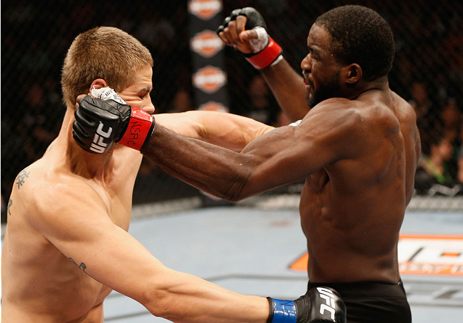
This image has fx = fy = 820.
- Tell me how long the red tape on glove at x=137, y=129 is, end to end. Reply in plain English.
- The estimated length of the red tape on glove at x=137, y=129 is 0.09 m.
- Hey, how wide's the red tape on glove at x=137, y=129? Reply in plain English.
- To fit around the red tape on glove at x=137, y=129, the fingers should spread 0.06 m.
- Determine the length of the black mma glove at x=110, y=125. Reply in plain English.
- In the real world, the longest dimension of the black mma glove at x=110, y=125 is about 0.19 m.
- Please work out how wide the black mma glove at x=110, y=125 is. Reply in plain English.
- The width of the black mma glove at x=110, y=125 is 0.12 m.
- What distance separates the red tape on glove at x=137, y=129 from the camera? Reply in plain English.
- Seen from the camera, the red tape on glove at x=137, y=129 lies at a depth of 2.02 m.
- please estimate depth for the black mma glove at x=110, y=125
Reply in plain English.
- From the lens, the black mma glove at x=110, y=125 is about 1.95 m away.
